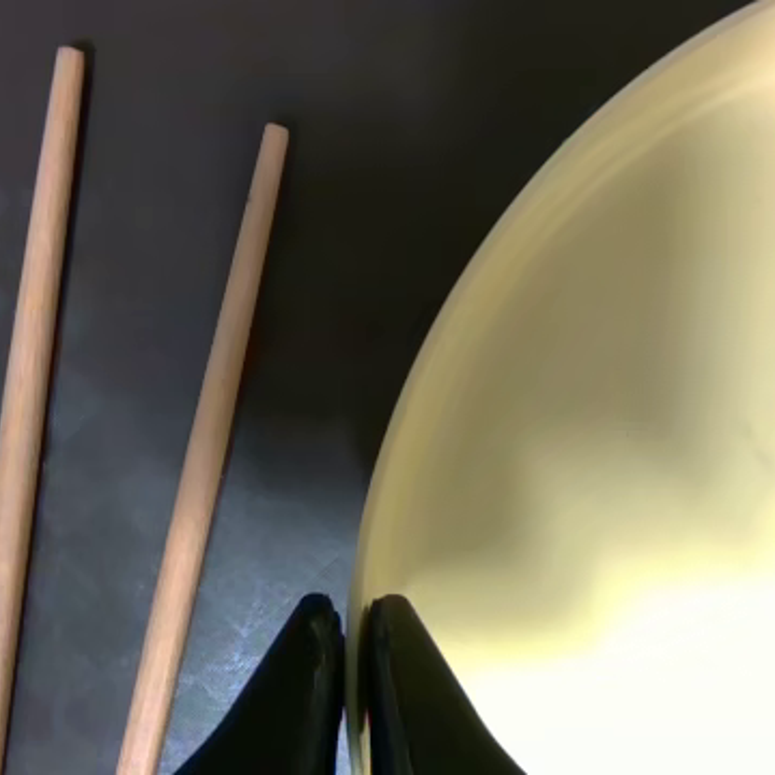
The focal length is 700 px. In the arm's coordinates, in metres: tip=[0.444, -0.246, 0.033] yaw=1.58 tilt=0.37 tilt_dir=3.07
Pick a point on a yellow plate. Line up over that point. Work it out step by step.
Yellow plate: pixel (694, 524)
Where the gripper would land: (333, 561)
Error right in the picture: about 0.050 m
Error up in the picture: about 0.016 m
Picture right, in the arm's axes = (cos(yaw), sin(yaw)) = (cos(1.58), sin(1.58)) = (-0.009, 1.000)
Picture up, in the arm's axes = (-sin(yaw), cos(yaw)) = (-1.000, -0.009)
Move = error right * picture right + error up * picture up = 0.050 * (-0.009, 1.000) + 0.016 * (-1.000, -0.009) = (-0.016, 0.050) m
Goal = tip + move = (0.444, -0.246) + (-0.016, 0.050) = (0.428, -0.196) m
Length of the move = sqrt((-0.016)^2 + 0.050^2) = 0.052 m
Lined up to begin with (within 0.02 m)? 0.052 >= 0.02, so no
